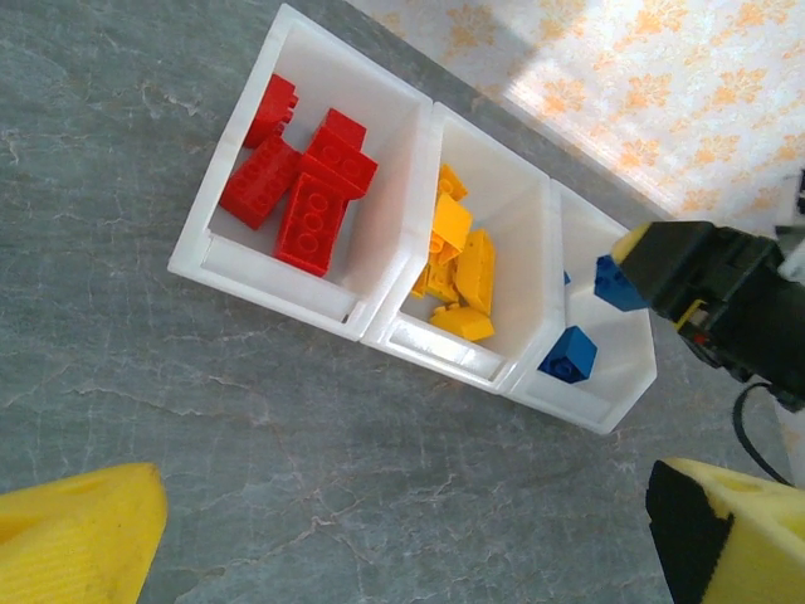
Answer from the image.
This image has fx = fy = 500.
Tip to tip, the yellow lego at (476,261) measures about 0.064m.
